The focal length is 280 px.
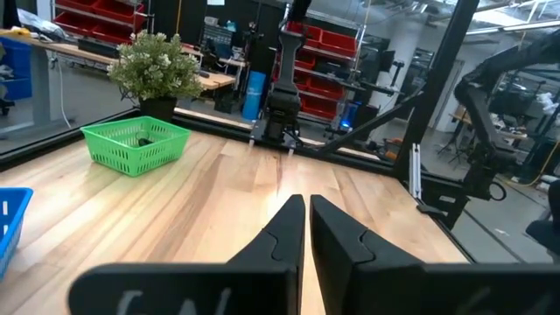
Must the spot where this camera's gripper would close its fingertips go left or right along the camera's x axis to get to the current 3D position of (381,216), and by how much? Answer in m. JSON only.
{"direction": "right", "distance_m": 0.185}

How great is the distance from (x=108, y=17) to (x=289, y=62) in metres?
4.885

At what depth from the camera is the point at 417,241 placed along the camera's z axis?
1.627ft

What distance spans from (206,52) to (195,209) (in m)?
2.407

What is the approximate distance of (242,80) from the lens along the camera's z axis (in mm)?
4555

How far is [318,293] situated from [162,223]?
217 millimetres

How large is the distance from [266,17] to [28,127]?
3567 mm

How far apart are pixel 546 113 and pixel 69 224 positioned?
5.796 metres

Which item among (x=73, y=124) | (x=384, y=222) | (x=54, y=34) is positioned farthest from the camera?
(x=73, y=124)

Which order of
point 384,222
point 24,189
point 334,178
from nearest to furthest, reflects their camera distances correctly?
point 24,189 < point 384,222 < point 334,178

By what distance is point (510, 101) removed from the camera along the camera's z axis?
474.1 centimetres

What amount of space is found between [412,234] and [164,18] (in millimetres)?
5192

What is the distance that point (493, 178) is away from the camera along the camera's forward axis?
788mm

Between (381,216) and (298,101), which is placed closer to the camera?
(381,216)

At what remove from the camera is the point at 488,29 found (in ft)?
15.401

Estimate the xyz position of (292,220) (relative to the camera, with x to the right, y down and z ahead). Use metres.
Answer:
(0.003, 0.017, 0.081)

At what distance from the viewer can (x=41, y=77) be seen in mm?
2285

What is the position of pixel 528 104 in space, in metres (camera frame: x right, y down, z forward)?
(3.934, -0.885, 4.470)

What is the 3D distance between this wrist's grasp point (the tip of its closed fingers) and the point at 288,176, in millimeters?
515

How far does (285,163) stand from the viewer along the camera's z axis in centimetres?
69.0

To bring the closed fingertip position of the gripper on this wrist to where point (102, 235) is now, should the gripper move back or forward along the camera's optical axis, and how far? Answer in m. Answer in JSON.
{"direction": "forward", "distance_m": 0.215}

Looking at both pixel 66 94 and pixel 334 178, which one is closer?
pixel 334 178

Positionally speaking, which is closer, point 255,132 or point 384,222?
point 384,222

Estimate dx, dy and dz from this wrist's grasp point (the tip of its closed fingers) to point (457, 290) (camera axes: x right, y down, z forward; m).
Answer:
(0.012, -0.003, -0.075)

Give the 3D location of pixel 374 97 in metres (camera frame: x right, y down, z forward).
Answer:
(1.437, -0.979, 4.431)

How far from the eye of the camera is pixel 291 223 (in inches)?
3.09

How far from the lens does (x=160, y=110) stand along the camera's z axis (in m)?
0.658
